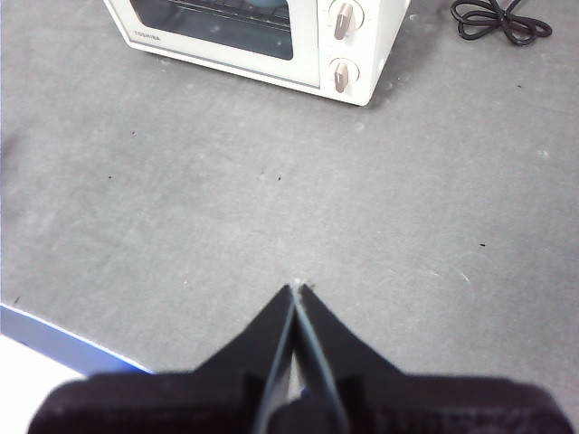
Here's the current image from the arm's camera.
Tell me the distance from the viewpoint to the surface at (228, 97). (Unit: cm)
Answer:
57.7 centimetres
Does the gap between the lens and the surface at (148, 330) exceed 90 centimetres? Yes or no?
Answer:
No
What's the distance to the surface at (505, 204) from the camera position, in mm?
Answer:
480 millimetres
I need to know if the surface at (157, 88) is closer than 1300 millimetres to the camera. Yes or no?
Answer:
Yes
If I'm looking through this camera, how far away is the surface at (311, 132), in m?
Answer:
0.543 metres
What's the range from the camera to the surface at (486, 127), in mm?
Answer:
529 millimetres
